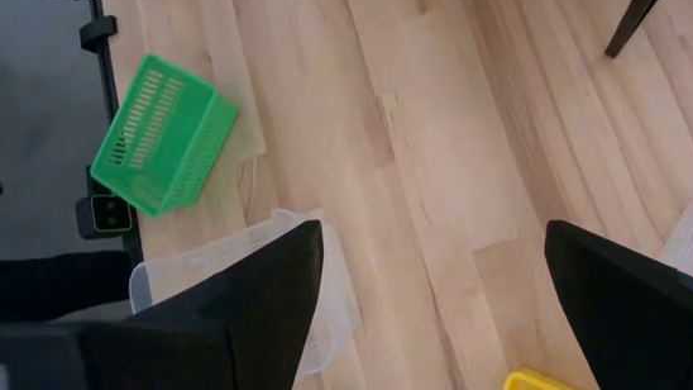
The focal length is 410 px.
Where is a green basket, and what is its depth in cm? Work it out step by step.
Pixel: (175, 117)
Edges: (116, 117), (212, 166)
Size in the image = √((212 - 116)² + (166 - 117)²) = 108 px
Actual size ≈ 12.1 cm
Depth = focal length · actual size / size in the image = 410 · 12.1 / 108 = 45.9 cm
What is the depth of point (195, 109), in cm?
49.2
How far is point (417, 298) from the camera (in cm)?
39.4
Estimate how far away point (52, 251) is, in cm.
164.9
